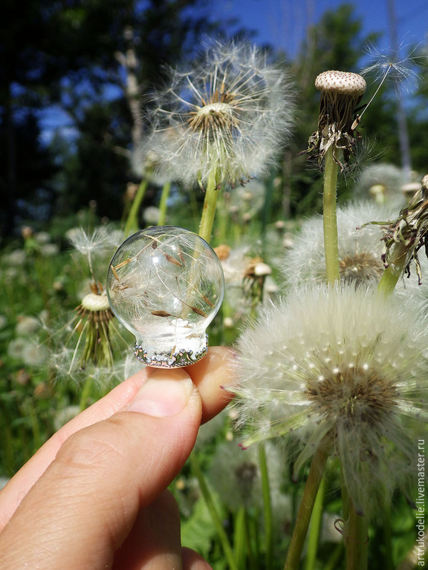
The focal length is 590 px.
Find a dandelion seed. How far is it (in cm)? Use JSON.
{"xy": [391, 65], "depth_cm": 14.8}
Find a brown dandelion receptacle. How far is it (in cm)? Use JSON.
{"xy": [337, 114], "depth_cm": 14.1}
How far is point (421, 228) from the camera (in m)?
0.128
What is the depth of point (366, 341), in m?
0.131
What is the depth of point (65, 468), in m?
0.133
